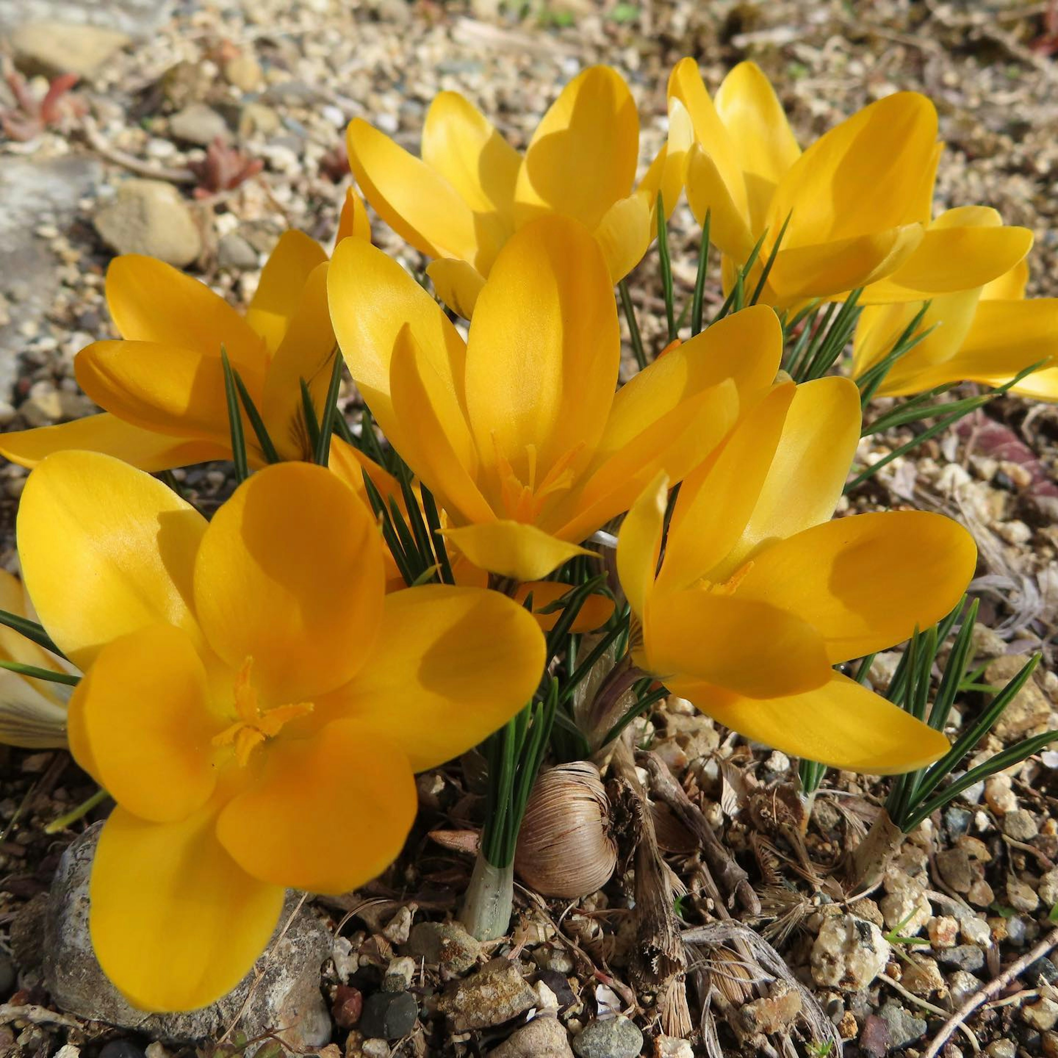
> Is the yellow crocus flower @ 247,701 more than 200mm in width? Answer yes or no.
no
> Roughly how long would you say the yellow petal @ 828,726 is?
About 37mm, I think.
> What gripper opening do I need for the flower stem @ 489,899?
Just about 8mm.
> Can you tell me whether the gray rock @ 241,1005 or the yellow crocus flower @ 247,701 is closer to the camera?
Looks like the yellow crocus flower.
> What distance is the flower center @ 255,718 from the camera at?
About 195mm from the camera.
